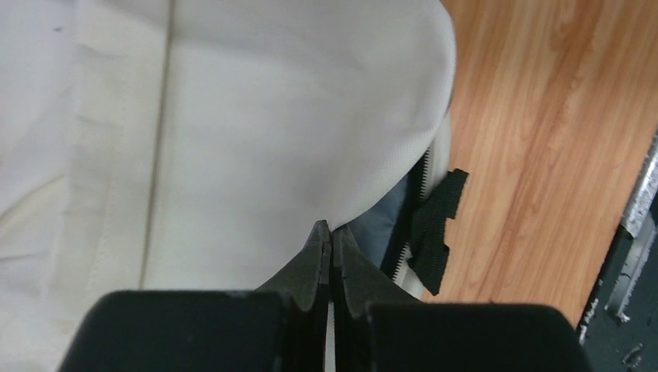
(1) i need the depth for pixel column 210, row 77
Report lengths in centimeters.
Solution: 18.4 cm.
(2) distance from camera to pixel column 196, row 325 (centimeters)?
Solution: 3.1 cm.
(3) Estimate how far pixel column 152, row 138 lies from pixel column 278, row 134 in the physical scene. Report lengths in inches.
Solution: 2.7 in.
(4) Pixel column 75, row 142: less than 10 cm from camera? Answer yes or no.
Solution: No.
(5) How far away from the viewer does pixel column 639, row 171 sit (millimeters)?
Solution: 201 mm.
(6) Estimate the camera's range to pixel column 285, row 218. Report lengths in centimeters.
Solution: 19.5 cm.
